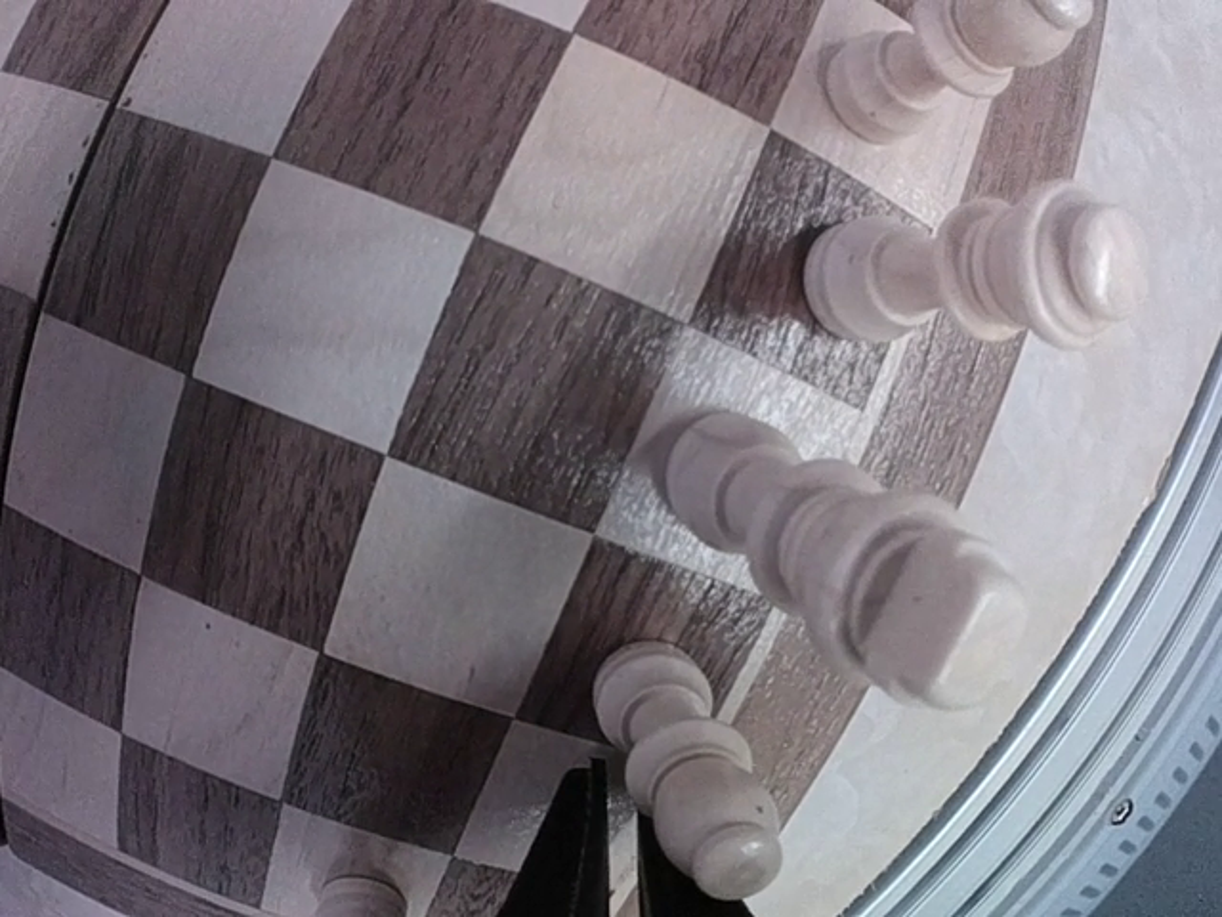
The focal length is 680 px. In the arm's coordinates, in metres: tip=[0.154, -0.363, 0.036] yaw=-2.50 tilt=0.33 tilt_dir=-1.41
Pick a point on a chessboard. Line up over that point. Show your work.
Chessboard: at (367, 276)
Going straight down, the gripper lands at: (617, 778)
Error right in the picture ≈ -0.030 m
Error up in the picture ≈ 0.075 m
Picture right, in the arm's axes = (cos(yaw), sin(yaw)) = (cos(-2.50), sin(-2.50)) = (-0.801, -0.598)
Picture up, in the arm's axes = (-sin(yaw), cos(yaw)) = (0.598, -0.801)
Move = error right · picture right + error up · picture up = -0.030 · (-0.801, -0.598) + 0.075 · (0.598, -0.801) = (0.069, -0.042) m
Goal = tip + move = (0.154, -0.363) + (0.069, -0.042) = (0.223, -0.405) m
Distance to move = √(0.069² + (-0.042)²) = 0.081 m
Already lined up (within 0.02 m)? 0.081 ≥ 0.02, so no
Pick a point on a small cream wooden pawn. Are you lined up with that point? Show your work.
Small cream wooden pawn: at (690, 774)
Going straight down, the gripper lands at: (617, 778)
Error right in the picture ≈ 0.004 m
Error up in the picture ≈ 0.019 m
Picture right, in the arm's axes = (cos(yaw), sin(yaw)) = (cos(-2.50), sin(-2.50)) = (-0.801, -0.598)
Picture up, in the arm's axes = (-sin(yaw), cos(yaw)) = (0.598, -0.801)
Move = error right · picture right + error up · picture up = 0.004 · (-0.801, -0.598) + 0.019 · (0.598, -0.801) = (0.008, -0.018) m
Goal = tip + move = (0.154, -0.363) + (0.008, -0.018) = (0.162, -0.381) m
Distance to move = √(0.008² + (-0.018)²) = 0.01970 m
Lined up (within 0.02 m)? 0.01970 < 0.02, so yes
